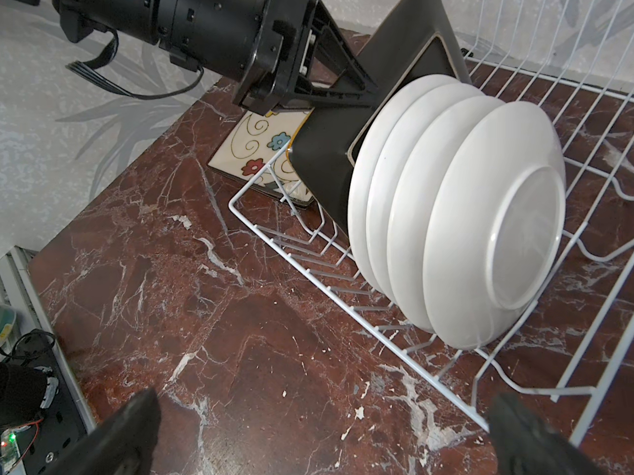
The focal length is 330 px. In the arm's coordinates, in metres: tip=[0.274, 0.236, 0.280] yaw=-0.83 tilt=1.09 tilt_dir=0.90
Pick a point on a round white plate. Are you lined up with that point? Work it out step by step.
Round white plate: at (435, 150)
Where the gripper would land if lowered straight down: (401, 442)
Gap right in the picture ≈ 0.061 m
Gap up in the picture ≈ 0.153 m
Picture right, in the arm's axes = (cos(yaw), sin(yaw)) = (cos(-0.83), sin(-0.83)) = (0.675, -0.738)
Picture up, in the arm's axes = (-sin(yaw), cos(yaw)) = (0.738, 0.675)
Move = gap right · picture right + gap up · picture up = 0.061 · (0.675, -0.738) + 0.153 · (0.738, 0.675) = (0.154, 0.058) m
New position = tip + move = (0.274, 0.236) + (0.154, 0.058) = (0.428, 0.294) m
Distance to move = √(0.154² + 0.058²) = 0.165 m
Lined up (within 0.02 m)? 0.165 ≥ 0.02, so no
